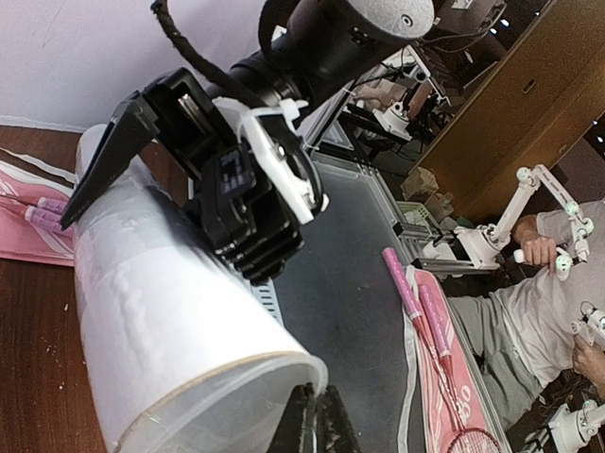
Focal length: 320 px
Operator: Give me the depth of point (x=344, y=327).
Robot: Looks like 521 mm.
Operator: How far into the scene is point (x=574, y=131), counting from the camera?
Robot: The depth is 1944 mm.
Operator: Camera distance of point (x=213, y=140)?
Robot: About 147 mm.
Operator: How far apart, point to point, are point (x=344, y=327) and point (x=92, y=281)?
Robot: My estimate is 474 mm.
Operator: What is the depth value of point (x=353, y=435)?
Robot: Looks like 65 mm.
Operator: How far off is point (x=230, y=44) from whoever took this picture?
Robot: Approximately 526 mm.
